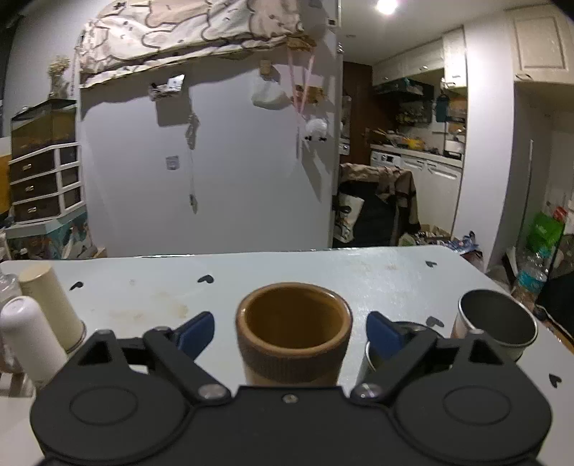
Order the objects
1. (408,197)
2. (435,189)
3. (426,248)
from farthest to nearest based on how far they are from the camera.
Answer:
(435,189), (408,197), (426,248)

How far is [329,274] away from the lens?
442 mm

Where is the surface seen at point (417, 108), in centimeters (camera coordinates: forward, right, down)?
(252.5, 143.9, -161.6)

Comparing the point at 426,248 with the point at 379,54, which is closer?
the point at 426,248

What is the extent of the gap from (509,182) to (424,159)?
93.3 cm

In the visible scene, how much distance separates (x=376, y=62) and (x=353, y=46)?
56.9cm

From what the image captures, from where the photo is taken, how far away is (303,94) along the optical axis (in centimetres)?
90.6

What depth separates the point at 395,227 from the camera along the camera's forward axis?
1287 millimetres

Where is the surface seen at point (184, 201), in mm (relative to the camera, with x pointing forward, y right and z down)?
(1033, -448, -196)

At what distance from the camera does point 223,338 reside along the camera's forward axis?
29.7cm

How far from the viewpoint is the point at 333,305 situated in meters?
0.17

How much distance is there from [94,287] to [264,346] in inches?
15.91

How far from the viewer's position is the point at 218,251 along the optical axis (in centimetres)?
112.8

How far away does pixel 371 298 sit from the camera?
0.38m

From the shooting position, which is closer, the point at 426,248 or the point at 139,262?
the point at 139,262

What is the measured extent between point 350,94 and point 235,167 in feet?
8.38

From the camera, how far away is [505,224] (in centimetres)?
122.2

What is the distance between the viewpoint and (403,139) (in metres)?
2.50

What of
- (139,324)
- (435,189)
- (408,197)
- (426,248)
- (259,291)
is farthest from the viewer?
(435,189)

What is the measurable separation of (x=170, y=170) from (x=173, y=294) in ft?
2.58

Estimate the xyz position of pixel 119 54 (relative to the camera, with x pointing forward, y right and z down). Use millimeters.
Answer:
(681, -700, -786)

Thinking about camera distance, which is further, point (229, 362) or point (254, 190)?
point (254, 190)

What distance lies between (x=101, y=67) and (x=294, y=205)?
106.1 centimetres
